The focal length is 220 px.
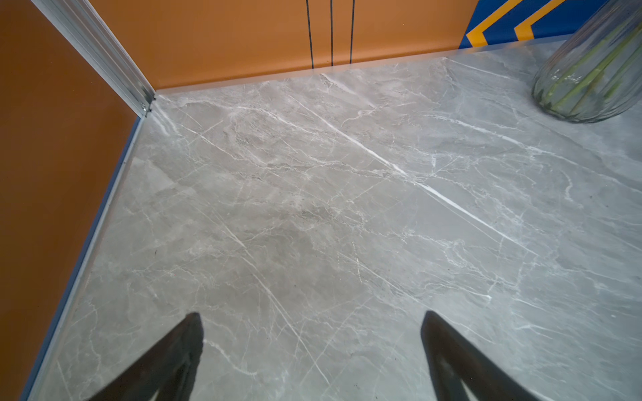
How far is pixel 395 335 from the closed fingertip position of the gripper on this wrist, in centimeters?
15.4

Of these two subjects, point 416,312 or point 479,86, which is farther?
point 479,86

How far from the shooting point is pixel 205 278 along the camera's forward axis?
25.0cm

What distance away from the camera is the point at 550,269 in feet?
0.733

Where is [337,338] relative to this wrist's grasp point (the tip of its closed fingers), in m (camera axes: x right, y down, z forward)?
(0.022, 0.074, 0.117)

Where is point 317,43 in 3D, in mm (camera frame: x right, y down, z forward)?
(6, -259, 404)

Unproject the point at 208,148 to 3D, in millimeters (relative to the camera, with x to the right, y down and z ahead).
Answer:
(-160, -68, 340)

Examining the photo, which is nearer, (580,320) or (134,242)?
(580,320)

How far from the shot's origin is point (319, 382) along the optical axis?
198 millimetres

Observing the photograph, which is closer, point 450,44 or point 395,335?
point 395,335

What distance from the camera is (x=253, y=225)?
10.80 inches

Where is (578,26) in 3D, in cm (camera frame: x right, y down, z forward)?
(47.8, -28.9, 40.6)

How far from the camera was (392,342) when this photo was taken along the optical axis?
0.207 m

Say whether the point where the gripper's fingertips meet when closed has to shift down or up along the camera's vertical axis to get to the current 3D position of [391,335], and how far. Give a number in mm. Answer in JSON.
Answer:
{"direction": "down", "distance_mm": 71}

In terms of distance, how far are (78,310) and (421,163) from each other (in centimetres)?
43.4

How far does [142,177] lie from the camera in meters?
0.326

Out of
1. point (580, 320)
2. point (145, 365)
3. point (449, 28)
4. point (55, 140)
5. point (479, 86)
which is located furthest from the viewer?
point (449, 28)

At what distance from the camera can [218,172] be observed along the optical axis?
31.7 centimetres

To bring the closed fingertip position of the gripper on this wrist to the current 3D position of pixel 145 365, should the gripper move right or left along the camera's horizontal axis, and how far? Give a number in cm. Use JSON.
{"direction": "left", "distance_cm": 4.8}

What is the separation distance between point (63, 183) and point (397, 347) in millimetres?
451

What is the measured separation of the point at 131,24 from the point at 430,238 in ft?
1.720

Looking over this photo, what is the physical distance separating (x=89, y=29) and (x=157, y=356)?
0.489 metres

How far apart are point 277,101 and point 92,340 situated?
363mm

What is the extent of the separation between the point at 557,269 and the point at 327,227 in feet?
0.764

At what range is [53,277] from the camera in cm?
28.0

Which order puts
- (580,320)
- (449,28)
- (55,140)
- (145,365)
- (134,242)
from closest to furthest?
1. (145,365)
2. (580,320)
3. (134,242)
4. (55,140)
5. (449,28)

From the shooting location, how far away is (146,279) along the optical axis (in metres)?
0.256
